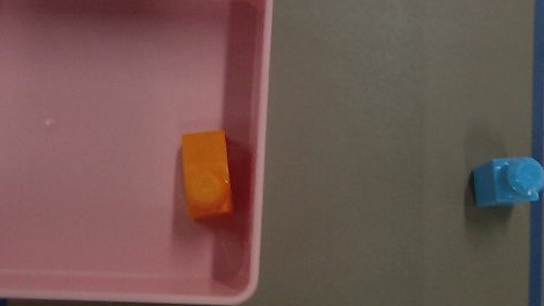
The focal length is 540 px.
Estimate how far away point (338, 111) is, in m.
0.425
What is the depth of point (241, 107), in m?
0.417
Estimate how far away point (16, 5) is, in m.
0.420
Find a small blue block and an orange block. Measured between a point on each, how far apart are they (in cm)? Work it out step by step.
Small blue block: pixel (502, 180), depth ≈ 38.1 cm
Orange block: pixel (205, 148), depth ≈ 38.2 cm
Gap in the image plane ≈ 21.2 cm
Depth gap = 38.2 − 38.1 = 0.1 cm
Distance = √(gap in the image plane² + depth gap²) = √(21.2² + 0.1²) = 21.2 cm
